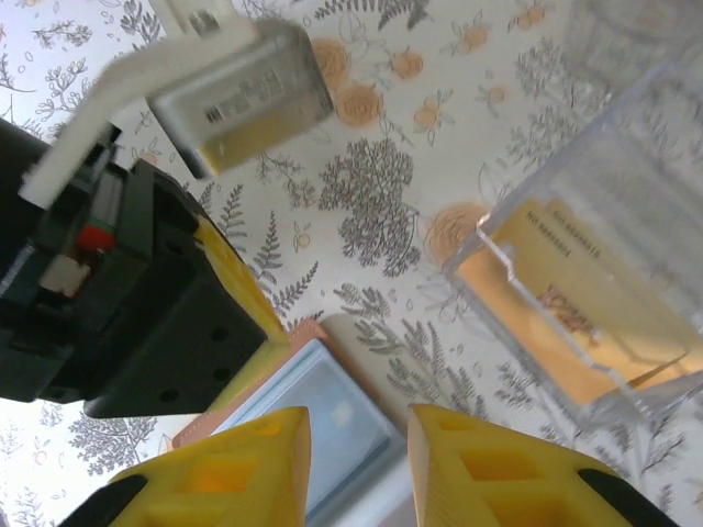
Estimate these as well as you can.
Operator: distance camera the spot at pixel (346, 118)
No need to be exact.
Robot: 26 centimeters.
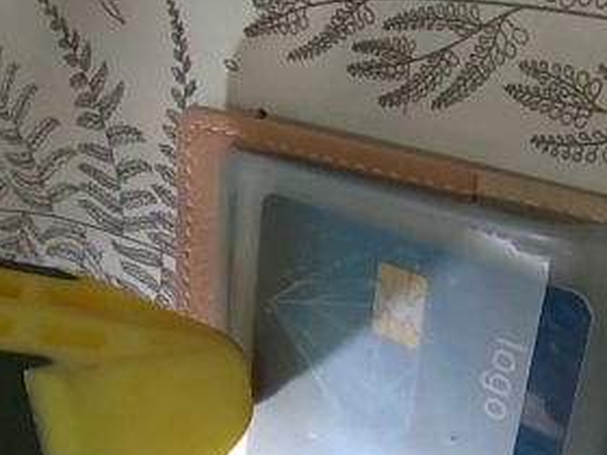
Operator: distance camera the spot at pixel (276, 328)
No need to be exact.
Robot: 14 centimeters.
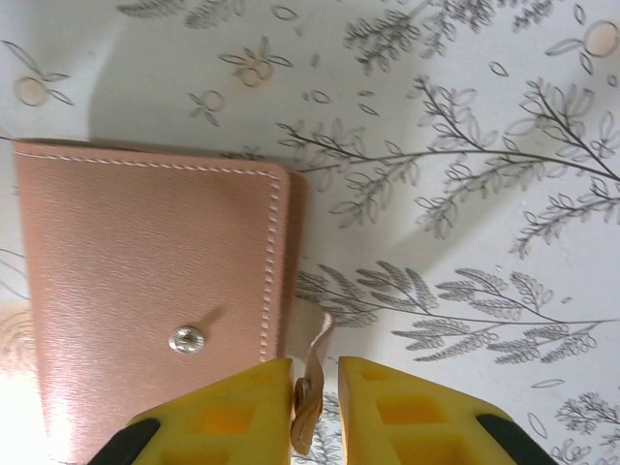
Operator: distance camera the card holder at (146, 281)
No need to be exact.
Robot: 10 centimeters.
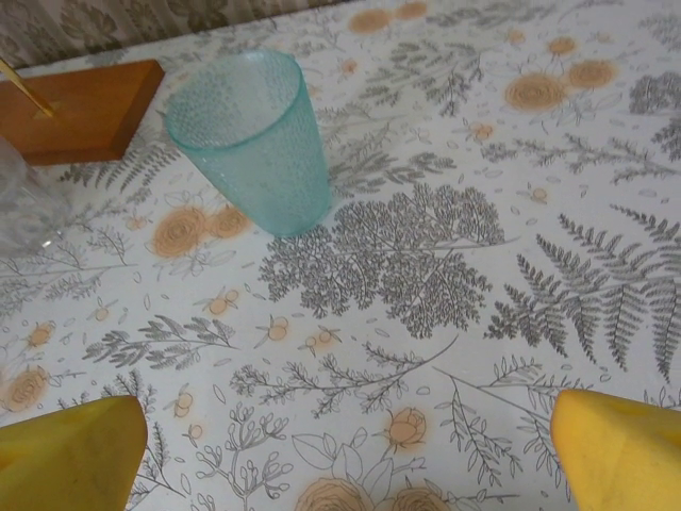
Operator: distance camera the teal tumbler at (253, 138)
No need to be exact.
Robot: 19 centimeters.
